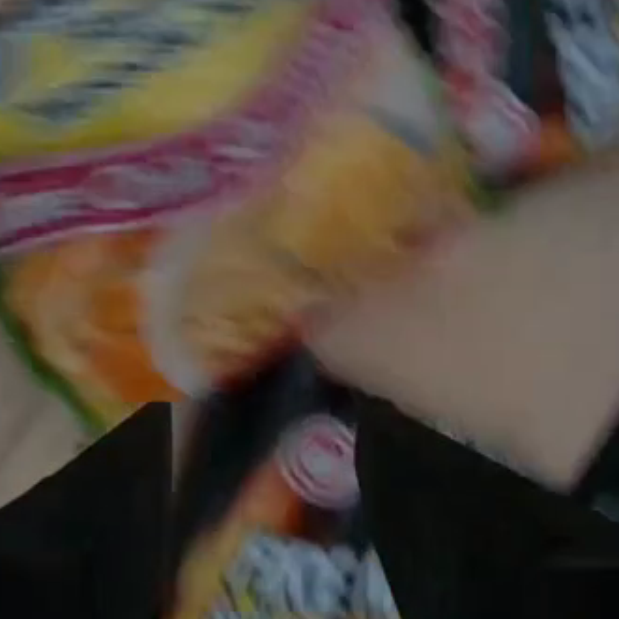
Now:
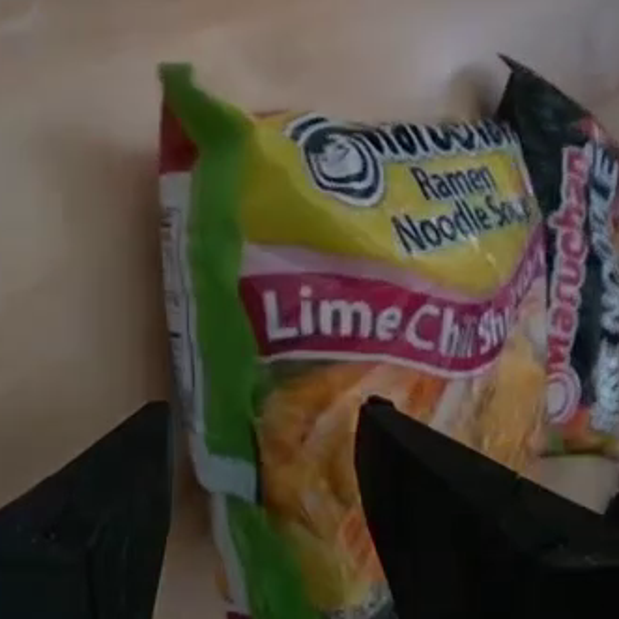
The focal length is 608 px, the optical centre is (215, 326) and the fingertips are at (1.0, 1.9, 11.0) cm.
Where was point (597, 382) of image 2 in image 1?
[569, 85]
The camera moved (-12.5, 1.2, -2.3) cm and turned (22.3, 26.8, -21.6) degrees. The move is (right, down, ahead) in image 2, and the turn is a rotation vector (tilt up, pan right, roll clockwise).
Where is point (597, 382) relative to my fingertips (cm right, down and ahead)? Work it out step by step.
In image 1: (569, 85)
Lens distortion: small
Corrected for the turn = (569, 85) rotated by (-22.3, -26.8, 21.6) degrees = (258, 419)
Disparity in x = 258 − 597 = -339 px
Pixels from centre = 258 − 215 = 43 px
Depth = (focal length × move right − pixels from centre × move ahead) / disparity = (608 × (-12.5) − 43 × (-2.3)) / (-339) = (-7600 − (-98.9)) / (-339) = -7501.1 / (-339) = 22.1 cm
Right of the camera = (x − centre x) × depth / focal length = (597 − 215) × 22.1 / 608 = 13.9 cm
Down from the camera = (y − centre y) × depth / focal length = (382 − 326) × 22.1 / 608 = 2.0 cm
Offset = (right, down, depth) − fingertips = (13.9, 2.0, 22.1) − (1.0, 1.9, 11.0) = (12.9, 0.1, 11.1) cm
Between the fingers? no
